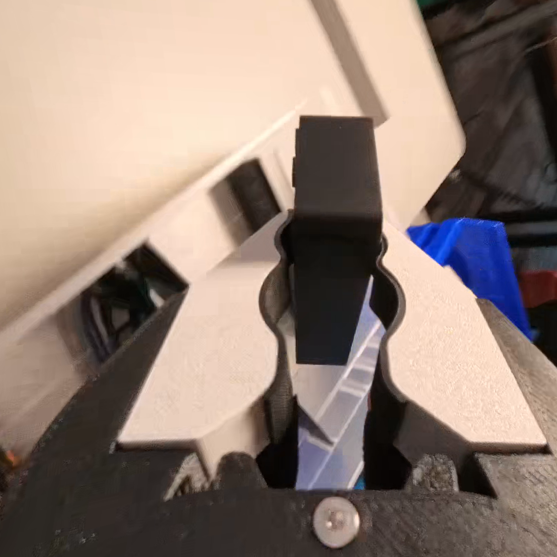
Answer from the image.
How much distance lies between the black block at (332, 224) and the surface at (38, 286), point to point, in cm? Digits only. 21.4
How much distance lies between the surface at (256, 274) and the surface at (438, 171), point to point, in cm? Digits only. 47.8
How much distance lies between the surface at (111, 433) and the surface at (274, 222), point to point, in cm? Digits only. 7.6
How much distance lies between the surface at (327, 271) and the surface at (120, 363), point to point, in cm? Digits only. 6.0
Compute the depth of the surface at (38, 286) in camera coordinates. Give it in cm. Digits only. 25.2
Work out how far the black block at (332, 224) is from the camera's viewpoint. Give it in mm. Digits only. 102
